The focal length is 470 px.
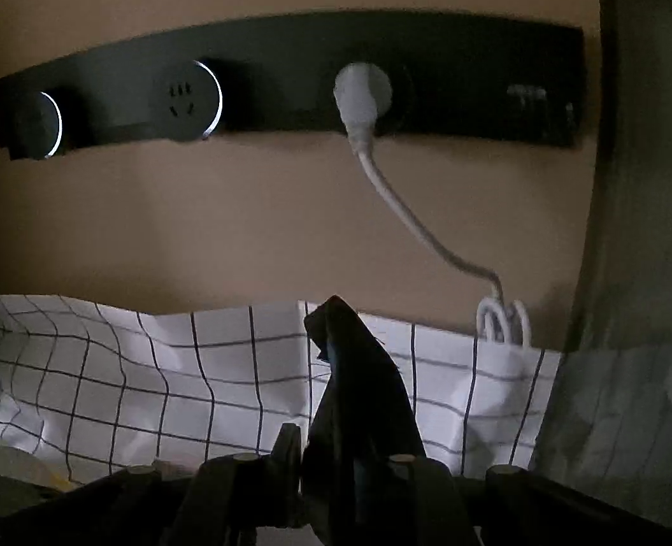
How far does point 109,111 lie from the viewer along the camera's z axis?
0.340m

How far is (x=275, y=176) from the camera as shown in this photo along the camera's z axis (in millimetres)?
353

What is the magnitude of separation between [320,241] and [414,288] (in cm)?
8.1

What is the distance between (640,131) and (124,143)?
0.364 m

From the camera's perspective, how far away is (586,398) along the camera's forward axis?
24.6cm

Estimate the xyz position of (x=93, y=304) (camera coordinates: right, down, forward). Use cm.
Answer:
(-21.0, 2.3, 37.6)

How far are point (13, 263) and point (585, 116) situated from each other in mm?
546

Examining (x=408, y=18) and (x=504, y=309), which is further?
(x=504, y=309)

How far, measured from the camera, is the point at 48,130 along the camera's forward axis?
336 millimetres

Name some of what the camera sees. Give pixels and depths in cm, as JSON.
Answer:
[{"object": "black wall socket strip", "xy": [290, 79], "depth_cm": 30.8}]

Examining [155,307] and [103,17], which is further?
[155,307]

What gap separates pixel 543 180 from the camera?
316 millimetres

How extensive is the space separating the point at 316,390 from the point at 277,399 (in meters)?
0.037

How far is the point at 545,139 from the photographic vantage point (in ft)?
0.969

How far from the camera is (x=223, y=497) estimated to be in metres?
0.074

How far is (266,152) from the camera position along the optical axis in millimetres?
347

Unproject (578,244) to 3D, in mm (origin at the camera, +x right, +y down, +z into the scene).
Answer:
(182, -25, 326)

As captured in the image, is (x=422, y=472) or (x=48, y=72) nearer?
(x=422, y=472)
